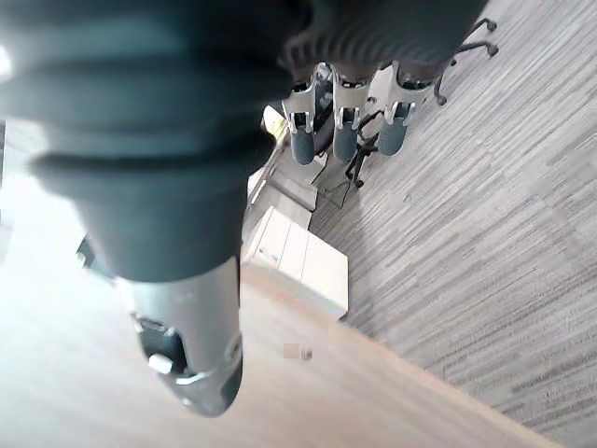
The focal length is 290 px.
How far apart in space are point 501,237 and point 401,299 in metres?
0.381

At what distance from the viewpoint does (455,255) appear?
3.193 feet

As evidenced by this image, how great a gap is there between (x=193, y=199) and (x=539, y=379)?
2.745 ft

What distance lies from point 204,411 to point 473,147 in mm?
1383

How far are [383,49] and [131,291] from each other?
81 millimetres

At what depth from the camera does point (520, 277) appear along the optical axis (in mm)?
752

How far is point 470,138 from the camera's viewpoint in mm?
1206

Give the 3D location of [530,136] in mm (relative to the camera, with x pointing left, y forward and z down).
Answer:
(-788, 942, -328)

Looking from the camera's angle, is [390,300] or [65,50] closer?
[65,50]

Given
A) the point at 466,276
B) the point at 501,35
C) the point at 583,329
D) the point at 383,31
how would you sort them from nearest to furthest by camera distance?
the point at 383,31, the point at 583,329, the point at 466,276, the point at 501,35

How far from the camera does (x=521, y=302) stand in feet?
2.360

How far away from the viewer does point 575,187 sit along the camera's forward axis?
2.442 ft

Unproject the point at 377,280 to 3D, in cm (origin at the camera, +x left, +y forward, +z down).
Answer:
(-40.6, 128.6, 18.1)

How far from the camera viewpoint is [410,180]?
4.742ft

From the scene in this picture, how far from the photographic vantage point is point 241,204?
0.065 meters

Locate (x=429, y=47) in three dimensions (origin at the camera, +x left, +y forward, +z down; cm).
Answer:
(-3.6, 7.3, -4.8)

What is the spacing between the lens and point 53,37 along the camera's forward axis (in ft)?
0.133

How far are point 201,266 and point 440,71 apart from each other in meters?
0.114

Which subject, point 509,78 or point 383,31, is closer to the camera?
point 383,31

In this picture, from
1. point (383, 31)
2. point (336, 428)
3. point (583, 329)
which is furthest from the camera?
point (583, 329)

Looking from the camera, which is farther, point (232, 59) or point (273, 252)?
point (273, 252)

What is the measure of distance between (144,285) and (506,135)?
4.333 feet

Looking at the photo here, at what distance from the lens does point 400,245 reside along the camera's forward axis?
4.133 feet
